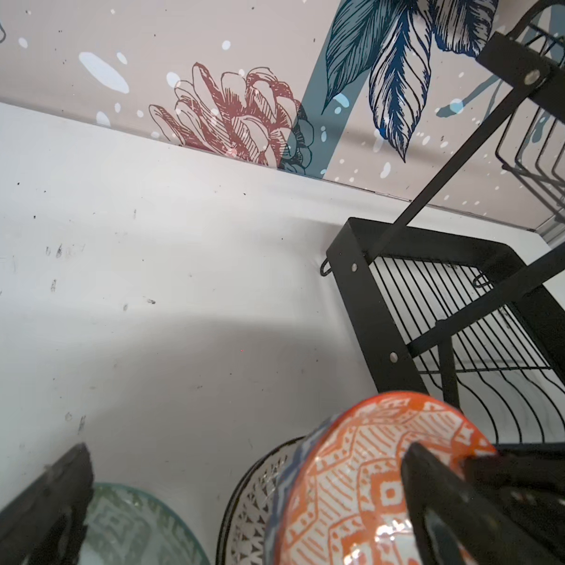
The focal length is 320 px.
[request] Looking at the wrist feed, should the fingers be moved up or down to point at the patterned bowl at (345,522)?
[reply] down
[request] How far is the dish rack at (442,326) displaced sideways from the gripper fingers?
[reply] 0.148 meters right
[request] does the tool need to go right to center on the patterned bowl at (345,522)
[reply] yes
[request] Does the TCP fall short of the dish rack at (442,326) after 0.07 meters along its heading?
[reply] yes
[request] What is the remaining forward travel for the fingers to reach the patterned bowl at (345,522)?
[reply] about 0.021 meters
